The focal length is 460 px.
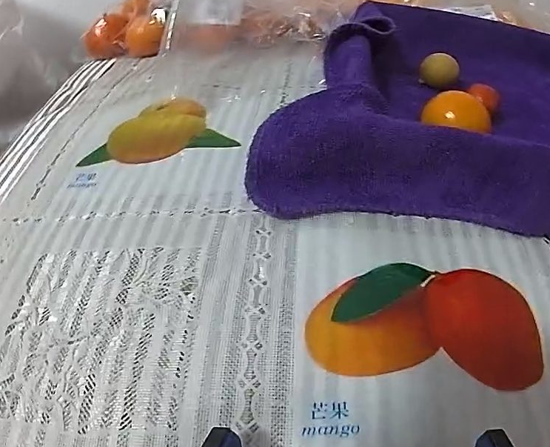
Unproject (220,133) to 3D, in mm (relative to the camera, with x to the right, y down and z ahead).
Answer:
(-30, -49, 242)

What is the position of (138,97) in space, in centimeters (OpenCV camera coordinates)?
(-9.2, -8.5, 28.6)

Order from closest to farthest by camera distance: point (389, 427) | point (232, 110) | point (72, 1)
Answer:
point (389, 427)
point (232, 110)
point (72, 1)

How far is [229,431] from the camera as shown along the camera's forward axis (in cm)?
10.4

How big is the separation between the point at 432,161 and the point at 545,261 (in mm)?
63

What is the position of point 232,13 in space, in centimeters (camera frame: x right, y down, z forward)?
(-3.7, -15.8, 31.7)

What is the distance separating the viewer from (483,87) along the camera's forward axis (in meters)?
0.23

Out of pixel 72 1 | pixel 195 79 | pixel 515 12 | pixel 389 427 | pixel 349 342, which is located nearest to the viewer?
pixel 389 427

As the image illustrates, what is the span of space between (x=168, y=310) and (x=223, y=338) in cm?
2.4

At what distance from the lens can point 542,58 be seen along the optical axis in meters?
0.30

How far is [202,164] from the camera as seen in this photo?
22.1 centimetres

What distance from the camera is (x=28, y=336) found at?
5.93 inches

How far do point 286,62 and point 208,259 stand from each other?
19.3cm

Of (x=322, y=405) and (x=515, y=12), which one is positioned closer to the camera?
(x=322, y=405)

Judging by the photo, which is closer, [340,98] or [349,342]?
[349,342]

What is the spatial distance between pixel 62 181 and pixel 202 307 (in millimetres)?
124

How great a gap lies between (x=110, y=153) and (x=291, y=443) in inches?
7.20

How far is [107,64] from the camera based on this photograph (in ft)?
1.14

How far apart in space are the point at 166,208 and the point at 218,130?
0.215 ft

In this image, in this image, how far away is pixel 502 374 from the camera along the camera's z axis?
0.13 m

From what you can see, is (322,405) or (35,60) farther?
(35,60)

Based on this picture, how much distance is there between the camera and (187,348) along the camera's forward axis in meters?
0.14

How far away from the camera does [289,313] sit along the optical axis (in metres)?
0.15
